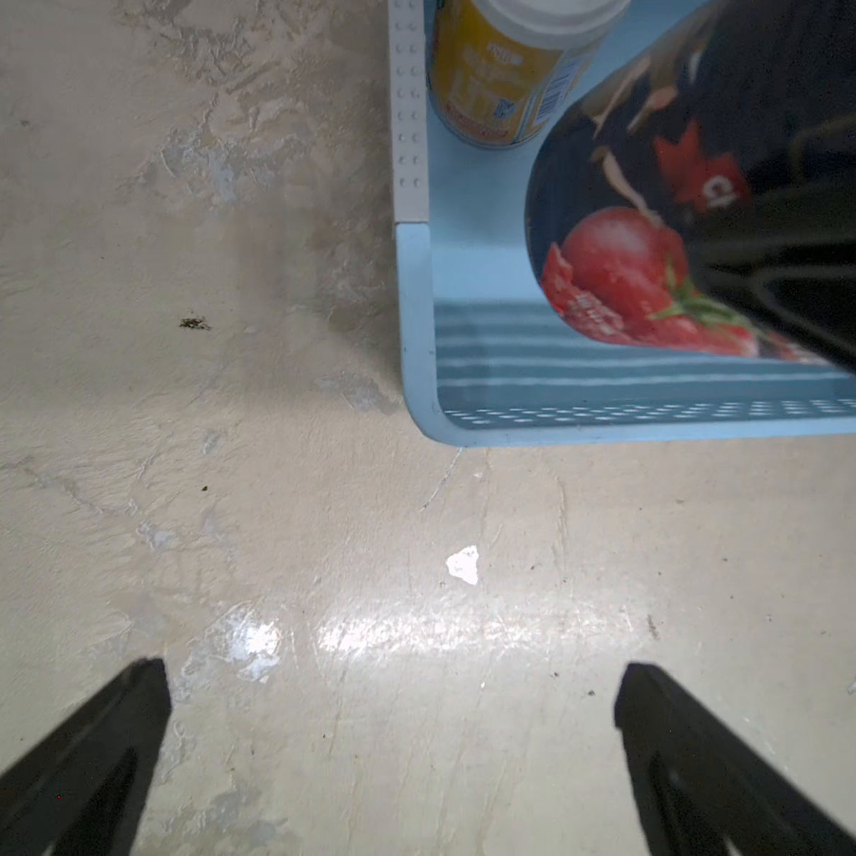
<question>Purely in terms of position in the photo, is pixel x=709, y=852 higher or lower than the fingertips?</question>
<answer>lower</answer>
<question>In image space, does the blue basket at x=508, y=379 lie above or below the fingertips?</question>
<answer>above</answer>
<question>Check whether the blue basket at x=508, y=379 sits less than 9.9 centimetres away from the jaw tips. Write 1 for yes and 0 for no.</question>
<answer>0</answer>
